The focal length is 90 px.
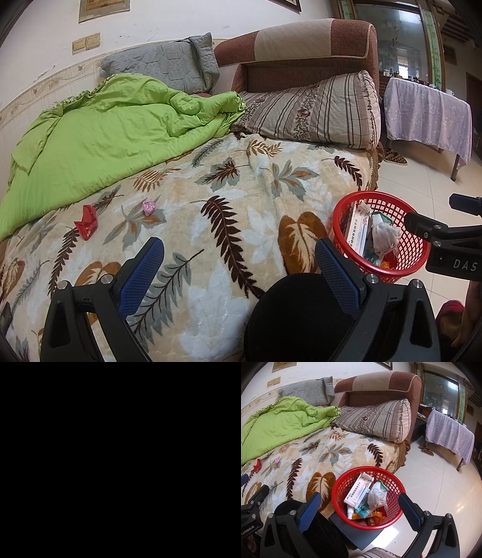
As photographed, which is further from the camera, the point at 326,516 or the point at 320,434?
the point at 320,434

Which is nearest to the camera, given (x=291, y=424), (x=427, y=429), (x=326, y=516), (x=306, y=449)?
(x=326, y=516)

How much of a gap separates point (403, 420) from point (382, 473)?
0.325m

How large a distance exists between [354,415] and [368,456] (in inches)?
17.44

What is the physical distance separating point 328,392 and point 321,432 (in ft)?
1.844

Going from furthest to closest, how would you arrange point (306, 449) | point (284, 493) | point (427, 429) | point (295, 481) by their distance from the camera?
point (427, 429), point (306, 449), point (295, 481), point (284, 493)

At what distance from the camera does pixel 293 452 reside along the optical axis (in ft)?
1.335

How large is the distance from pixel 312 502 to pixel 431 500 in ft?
3.168

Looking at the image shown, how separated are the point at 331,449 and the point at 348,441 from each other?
110mm

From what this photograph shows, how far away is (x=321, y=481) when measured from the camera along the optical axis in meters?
0.280

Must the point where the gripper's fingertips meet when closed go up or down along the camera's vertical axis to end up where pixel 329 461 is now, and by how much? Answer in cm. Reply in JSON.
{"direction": "up", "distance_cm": 5.6}

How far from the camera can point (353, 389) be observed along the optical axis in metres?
0.674

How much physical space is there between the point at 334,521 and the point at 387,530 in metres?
0.334

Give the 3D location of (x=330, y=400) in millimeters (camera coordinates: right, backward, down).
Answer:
(-339, -839, -762)

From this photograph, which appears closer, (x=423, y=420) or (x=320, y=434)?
(x=320, y=434)

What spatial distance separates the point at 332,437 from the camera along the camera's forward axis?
1.655ft

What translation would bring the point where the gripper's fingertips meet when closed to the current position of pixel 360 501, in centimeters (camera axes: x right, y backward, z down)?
(0.0, -16.1, 8.1)

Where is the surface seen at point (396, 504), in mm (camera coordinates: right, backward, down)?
(115, -258, 118)

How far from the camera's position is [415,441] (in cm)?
153.9

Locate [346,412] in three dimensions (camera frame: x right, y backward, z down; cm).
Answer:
(-11.3, -70.1, -46.1)

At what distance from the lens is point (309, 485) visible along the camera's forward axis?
0.854ft

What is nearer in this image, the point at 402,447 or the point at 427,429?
the point at 402,447

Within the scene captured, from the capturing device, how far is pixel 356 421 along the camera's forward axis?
1.926 ft

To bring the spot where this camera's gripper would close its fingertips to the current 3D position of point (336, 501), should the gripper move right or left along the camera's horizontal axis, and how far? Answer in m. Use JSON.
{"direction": "left", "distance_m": 0.061}

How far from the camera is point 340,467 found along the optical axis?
1.087 feet

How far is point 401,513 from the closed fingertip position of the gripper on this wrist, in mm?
148

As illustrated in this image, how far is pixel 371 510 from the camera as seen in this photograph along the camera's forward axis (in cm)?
27.2
